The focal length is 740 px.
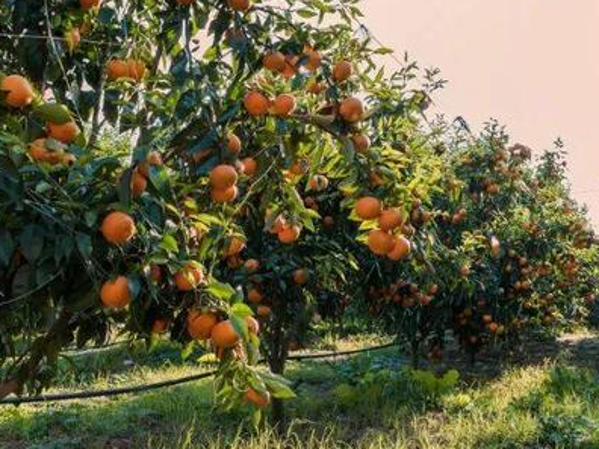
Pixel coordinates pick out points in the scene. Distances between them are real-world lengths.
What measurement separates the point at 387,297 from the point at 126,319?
4643mm

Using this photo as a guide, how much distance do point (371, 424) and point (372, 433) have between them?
50 centimetres

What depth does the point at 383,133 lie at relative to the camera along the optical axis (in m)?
3.74

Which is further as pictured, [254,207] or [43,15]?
[254,207]

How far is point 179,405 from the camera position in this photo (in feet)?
21.8

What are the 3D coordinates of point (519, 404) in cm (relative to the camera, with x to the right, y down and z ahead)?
(191, 154, 669)

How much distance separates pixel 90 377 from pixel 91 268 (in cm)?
823

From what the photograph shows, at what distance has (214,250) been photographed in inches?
110

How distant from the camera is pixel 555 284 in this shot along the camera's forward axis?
29.6 feet

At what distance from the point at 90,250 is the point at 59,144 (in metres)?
0.36

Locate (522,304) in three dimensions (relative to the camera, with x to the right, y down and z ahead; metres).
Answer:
(2.47, 0.87, 8.42)

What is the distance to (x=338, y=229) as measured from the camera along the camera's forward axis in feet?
17.7

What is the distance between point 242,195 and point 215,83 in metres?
0.54

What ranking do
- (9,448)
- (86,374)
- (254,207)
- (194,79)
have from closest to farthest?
1. (194,79)
2. (254,207)
3. (9,448)
4. (86,374)

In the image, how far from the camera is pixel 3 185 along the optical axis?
71.3 inches

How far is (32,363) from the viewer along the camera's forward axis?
2.55m

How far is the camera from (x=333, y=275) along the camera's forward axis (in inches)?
231

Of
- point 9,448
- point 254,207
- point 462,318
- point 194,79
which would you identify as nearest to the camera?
point 194,79

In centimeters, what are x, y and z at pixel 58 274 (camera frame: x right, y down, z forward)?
(-67, 13, 206)

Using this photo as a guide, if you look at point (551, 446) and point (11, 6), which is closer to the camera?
point (11, 6)

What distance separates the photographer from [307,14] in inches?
112

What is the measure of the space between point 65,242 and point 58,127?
349mm

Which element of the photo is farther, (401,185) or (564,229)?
(564,229)
